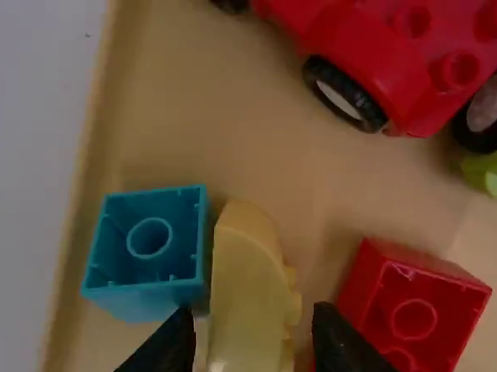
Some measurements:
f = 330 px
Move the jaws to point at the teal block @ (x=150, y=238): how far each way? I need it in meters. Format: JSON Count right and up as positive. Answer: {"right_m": -0.030, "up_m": 0.023}
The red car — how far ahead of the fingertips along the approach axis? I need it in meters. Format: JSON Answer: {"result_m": 0.009}
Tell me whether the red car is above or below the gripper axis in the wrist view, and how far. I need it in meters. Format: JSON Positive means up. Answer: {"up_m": 0.070}
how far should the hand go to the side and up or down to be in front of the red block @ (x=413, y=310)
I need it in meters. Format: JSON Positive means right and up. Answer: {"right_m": 0.047, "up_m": 0.001}
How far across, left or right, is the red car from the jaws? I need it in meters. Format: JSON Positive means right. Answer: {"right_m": 0.030}
